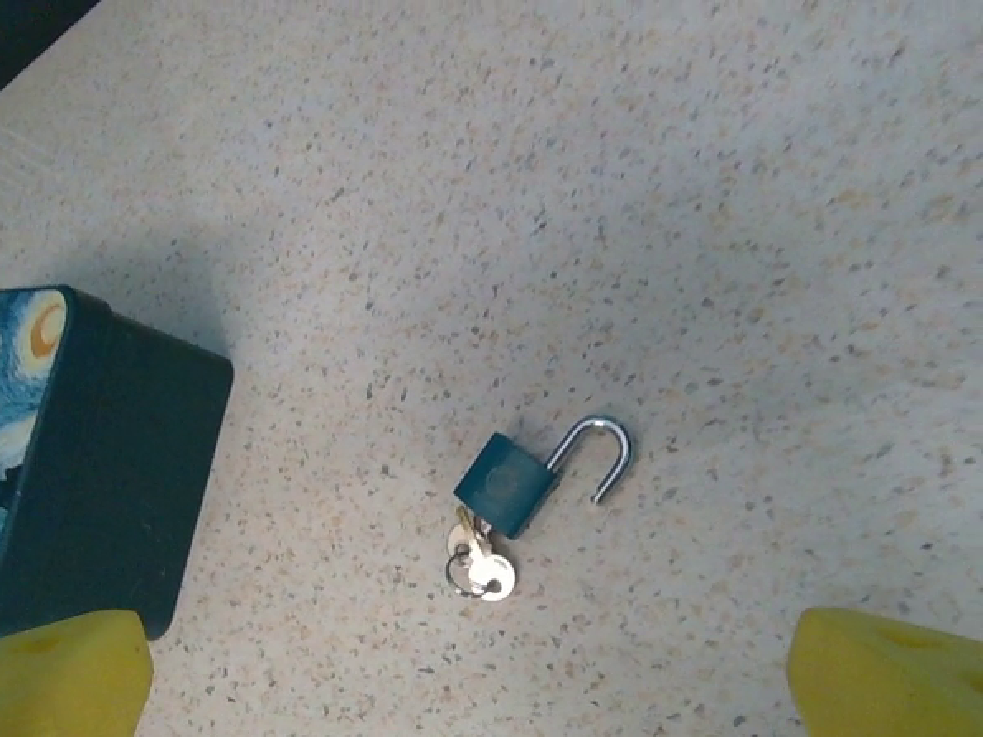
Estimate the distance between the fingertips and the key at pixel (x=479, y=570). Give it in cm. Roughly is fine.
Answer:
roughly 11 centimetres
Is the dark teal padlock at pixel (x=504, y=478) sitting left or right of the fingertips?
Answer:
right
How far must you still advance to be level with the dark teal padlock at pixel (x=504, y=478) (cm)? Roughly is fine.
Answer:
roughly 10 centimetres
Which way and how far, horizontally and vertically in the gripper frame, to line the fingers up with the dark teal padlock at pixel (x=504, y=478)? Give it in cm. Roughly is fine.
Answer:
right by 1 centimetre, then down by 4 centimetres
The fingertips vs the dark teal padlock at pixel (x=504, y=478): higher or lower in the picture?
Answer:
lower
